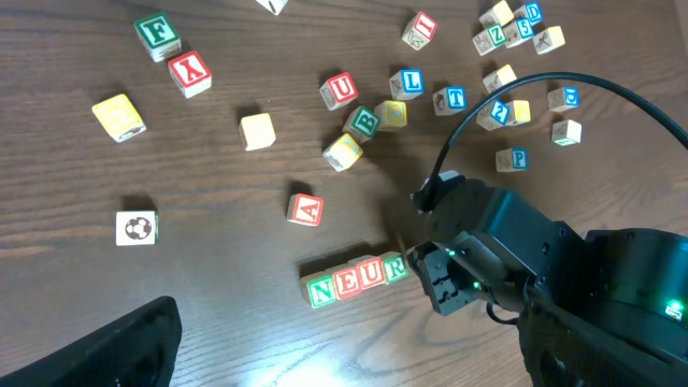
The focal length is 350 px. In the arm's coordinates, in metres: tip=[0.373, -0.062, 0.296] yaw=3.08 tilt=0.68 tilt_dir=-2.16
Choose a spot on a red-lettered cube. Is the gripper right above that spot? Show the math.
Red-lettered cube: pixel (304, 213)
Spot straight below the gripper: (236, 255)
Error right in the picture ≈ 0.065 m
Error up in the picture ≈ 0.046 m
Picture right, in the arm's axes = (cos(yaw), sin(yaw)) = (cos(3.08), sin(3.08)) = (-0.998, 0.062)
Picture up, in the arm's axes = (-sin(yaw), cos(yaw)) = (-0.062, -0.998)
Move = error right × picture right + error up × picture up = 0.065 × (-0.998, 0.062) + 0.046 × (-0.062, -0.998) = (-0.068, -0.042) m
Goal = tip + move = (0.373, -0.062) + (-0.068, -0.042) = (0.305, -0.104) m
Length of the move = √((-0.068)² + (-0.042)²) = 0.080 m
Lined up (within 0.02 m)? 0.080 ≥ 0.02, so no
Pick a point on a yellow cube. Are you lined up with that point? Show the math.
Yellow cube: pixel (390, 111)
Spot straight below the gripper: (236, 255)
Error right in the picture ≈ 0.167 m
Error up in the picture ≈ 0.173 m
Picture right, in the arm's axes = (cos(yaw), sin(yaw)) = (cos(3.08), sin(3.08)) = (-0.998, 0.062)
Picture up, in the arm's axes = (-sin(yaw), cos(yaw)) = (-0.062, -0.998)
Move = error right × picture right + error up × picture up = 0.167 × (-0.998, 0.062) + 0.173 × (-0.062, -0.998) = (-0.177, -0.162) m
Goal = tip + move = (0.373, -0.062) + (-0.177, -0.162) = (0.196, -0.224) m
Length of the move = √((-0.177)² + (-0.162)²) = 0.240 m
Lined up (within 0.02 m)? 0.240 ≥ 0.02, so no
